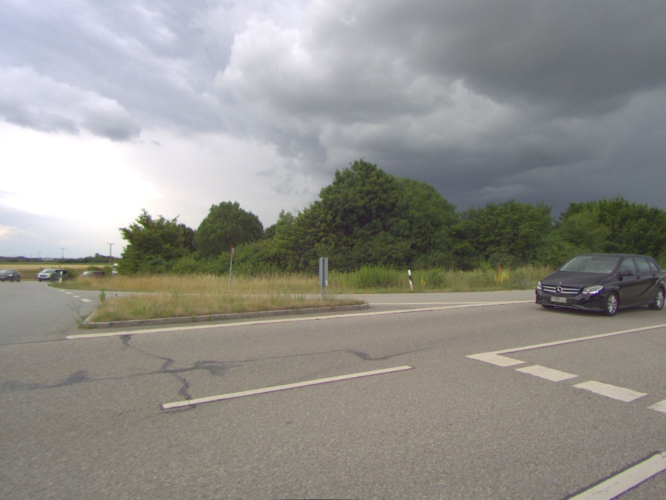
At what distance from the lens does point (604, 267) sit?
1094 cm

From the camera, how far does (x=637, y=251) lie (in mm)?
35841

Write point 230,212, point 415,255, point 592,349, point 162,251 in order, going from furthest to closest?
1. point 230,212
2. point 162,251
3. point 415,255
4. point 592,349

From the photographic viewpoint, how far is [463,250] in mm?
32544

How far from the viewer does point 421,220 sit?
3210 cm

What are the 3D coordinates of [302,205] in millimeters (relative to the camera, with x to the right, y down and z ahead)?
(-2457, -3398, 32690)

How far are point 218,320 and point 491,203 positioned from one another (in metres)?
30.8

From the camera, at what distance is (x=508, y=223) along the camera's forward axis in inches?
1257

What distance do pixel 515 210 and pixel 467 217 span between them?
3.56 meters

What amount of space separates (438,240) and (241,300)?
23.3m

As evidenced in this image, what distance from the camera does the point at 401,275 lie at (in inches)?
756

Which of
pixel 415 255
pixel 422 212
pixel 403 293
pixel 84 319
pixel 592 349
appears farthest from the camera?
pixel 422 212

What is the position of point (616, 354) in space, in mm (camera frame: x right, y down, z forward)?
(4181, 1478, 6179)

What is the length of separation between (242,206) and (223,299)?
42.5m

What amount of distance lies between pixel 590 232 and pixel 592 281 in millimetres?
22617

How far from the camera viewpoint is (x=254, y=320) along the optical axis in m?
8.38

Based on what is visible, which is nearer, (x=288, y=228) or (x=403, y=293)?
(x=403, y=293)

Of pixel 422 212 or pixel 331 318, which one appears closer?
pixel 331 318

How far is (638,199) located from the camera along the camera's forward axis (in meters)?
36.9

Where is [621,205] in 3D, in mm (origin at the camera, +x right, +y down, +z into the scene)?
(26443, -3903, 38471)

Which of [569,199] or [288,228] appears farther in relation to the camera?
[569,199]

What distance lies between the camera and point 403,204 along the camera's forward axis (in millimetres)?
31928

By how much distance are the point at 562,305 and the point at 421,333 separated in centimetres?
642
